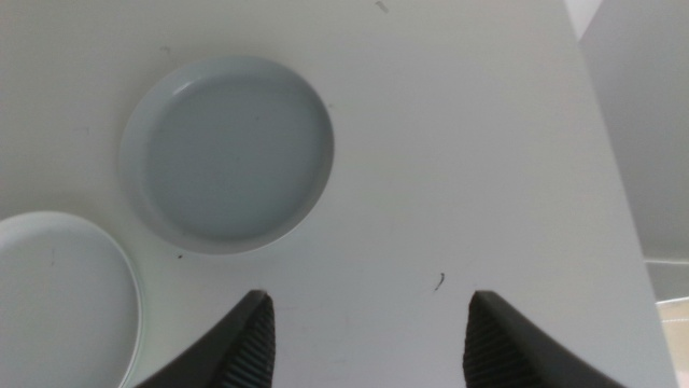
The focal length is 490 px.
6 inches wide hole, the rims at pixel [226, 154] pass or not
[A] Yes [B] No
[B]
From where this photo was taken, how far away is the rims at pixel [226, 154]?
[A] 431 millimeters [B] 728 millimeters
[A]
